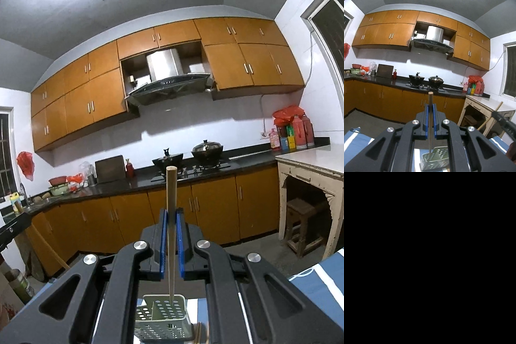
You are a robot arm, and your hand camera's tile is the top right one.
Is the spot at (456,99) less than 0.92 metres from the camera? Nope.
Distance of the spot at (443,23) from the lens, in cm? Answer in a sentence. Measured from the camera, the spot at (443,23) is 138.9 centimetres away.
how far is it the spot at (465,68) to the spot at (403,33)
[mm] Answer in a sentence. The 3D distance between the spot at (465,68) and the spot at (403,33) comes to 1749 millimetres.
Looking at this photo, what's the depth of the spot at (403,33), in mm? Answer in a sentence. In camera coordinates, the spot at (403,33) has a depth of 1318 millimetres.
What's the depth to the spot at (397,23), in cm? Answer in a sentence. The estimated depth of the spot at (397,23) from the camera is 124.9 centimetres.
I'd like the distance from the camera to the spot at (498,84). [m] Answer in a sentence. The distance between the lens and the spot at (498,84) is 1.364 metres.
